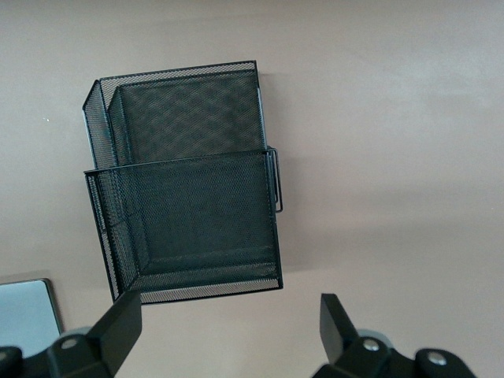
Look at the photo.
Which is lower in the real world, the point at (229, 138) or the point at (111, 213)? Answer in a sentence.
The point at (229, 138) is lower.
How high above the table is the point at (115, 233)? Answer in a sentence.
It's 11.3 cm up.
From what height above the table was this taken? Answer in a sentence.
The camera is at 55.2 cm.
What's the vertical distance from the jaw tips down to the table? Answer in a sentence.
I'd estimate 40.1 cm.
